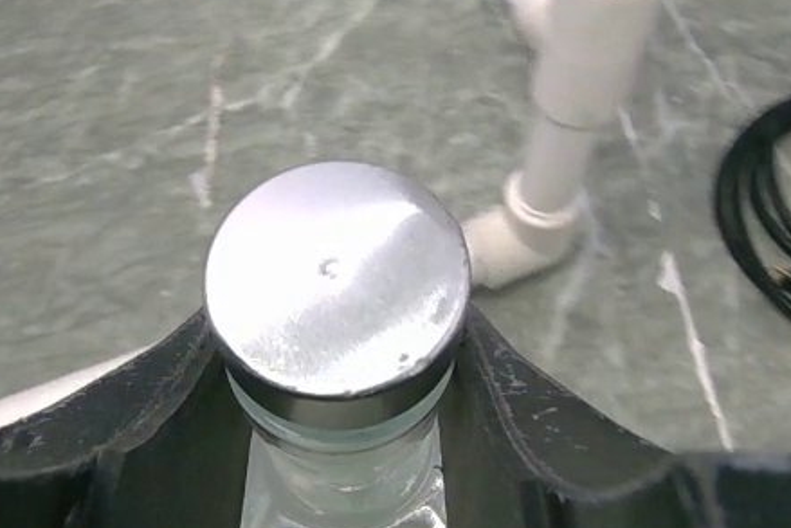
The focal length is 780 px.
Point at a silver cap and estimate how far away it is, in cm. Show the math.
Position in the image: (337, 256)
Edges: (206, 295), (469, 295)
Size in the image = 469 - 206 = 263 px
Real size ≈ 3.1 cm
Distance = focal length · real size / size in the image = 780 · 3.1 / 263 = 9.2 cm
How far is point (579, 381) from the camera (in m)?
0.344
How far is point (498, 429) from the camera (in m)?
0.080
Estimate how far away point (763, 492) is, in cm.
3.2
